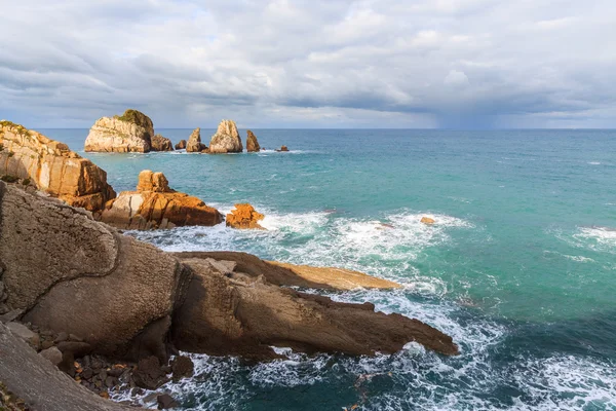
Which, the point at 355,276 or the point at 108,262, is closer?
the point at 108,262

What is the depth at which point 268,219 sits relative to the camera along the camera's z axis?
1484 inches

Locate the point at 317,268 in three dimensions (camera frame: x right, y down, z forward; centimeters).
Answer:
(65, 423, 2425)

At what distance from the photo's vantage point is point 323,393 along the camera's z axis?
14.2m

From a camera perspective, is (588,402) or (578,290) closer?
(588,402)

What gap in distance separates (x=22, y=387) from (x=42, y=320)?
623 cm

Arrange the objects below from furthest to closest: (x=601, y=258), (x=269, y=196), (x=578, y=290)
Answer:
(x=269, y=196) > (x=601, y=258) > (x=578, y=290)

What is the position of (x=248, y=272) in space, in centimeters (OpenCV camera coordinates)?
(-362, 413, 2222)

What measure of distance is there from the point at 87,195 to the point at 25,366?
28128mm

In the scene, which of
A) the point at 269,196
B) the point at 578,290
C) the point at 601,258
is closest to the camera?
the point at 578,290

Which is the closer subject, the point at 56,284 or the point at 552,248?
the point at 56,284

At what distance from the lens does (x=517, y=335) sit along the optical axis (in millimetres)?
18375

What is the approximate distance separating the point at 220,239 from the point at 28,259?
18.0 metres

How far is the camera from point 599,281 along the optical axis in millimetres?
24203

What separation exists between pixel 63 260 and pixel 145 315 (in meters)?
3.82

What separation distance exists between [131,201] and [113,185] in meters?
24.5

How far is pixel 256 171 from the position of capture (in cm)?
7744

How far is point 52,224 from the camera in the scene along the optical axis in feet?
46.3

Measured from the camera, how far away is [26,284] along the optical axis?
46.0ft

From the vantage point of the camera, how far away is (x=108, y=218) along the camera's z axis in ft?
111

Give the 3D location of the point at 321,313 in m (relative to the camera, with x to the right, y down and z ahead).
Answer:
(0.64, 4.97, 16.61)

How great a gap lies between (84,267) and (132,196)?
22.0 metres

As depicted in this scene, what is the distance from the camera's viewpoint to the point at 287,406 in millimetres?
13500
